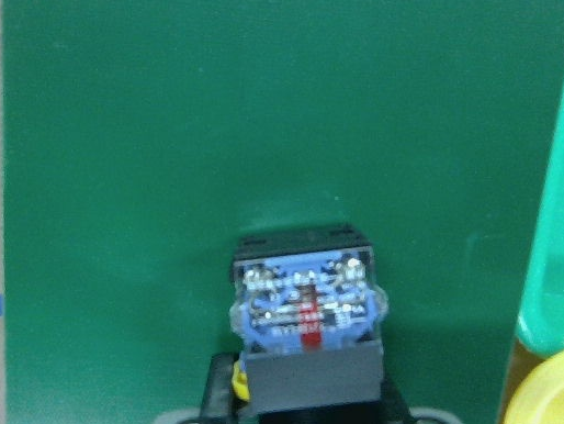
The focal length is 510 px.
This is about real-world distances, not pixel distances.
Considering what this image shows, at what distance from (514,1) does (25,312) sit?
157mm

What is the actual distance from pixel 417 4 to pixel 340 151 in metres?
0.042

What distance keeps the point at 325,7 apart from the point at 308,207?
2.07 inches

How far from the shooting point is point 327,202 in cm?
14.2

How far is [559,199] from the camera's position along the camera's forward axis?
8.69 inches

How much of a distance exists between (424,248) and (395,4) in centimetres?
6.6

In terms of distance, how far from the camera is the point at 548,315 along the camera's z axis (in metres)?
0.215

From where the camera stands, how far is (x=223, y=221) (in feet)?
0.462

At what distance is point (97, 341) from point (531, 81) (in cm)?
14.0

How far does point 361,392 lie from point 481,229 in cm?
5.8

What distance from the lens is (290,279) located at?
12.5 centimetres

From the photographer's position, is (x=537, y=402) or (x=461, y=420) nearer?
(x=461, y=420)

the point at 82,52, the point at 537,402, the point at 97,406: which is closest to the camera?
the point at 82,52

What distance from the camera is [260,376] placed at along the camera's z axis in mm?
123

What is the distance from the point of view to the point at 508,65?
13.8 cm

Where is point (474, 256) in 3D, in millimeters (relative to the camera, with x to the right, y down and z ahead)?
(55, 13, 148)

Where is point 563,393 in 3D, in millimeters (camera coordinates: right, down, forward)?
(116, 75, 216)

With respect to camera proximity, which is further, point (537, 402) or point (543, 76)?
point (537, 402)

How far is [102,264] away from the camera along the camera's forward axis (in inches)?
5.54

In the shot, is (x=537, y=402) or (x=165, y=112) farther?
(x=537, y=402)

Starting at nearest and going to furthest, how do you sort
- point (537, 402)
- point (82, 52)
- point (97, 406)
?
point (82, 52) → point (97, 406) → point (537, 402)

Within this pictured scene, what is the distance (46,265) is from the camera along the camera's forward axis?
139 mm

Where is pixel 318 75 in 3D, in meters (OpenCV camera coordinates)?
(0.010, -0.036, 0.134)
